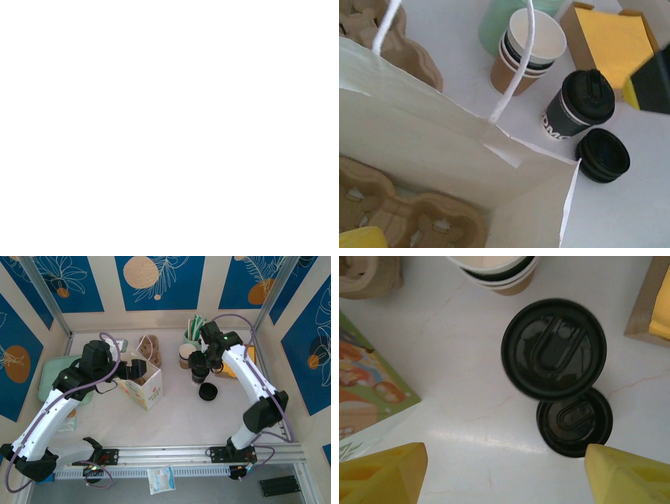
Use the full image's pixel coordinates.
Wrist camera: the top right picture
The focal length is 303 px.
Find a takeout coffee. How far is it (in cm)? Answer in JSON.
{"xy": [577, 104], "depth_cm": 42.5}
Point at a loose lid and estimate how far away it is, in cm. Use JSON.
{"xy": [603, 157], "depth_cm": 50.3}
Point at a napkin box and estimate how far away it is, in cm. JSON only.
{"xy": [608, 38], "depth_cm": 63.8}
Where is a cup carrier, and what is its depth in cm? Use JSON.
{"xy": [393, 222], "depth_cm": 33.9}
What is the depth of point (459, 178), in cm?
31.0
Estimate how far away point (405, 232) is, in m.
0.345
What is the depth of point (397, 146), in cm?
27.9
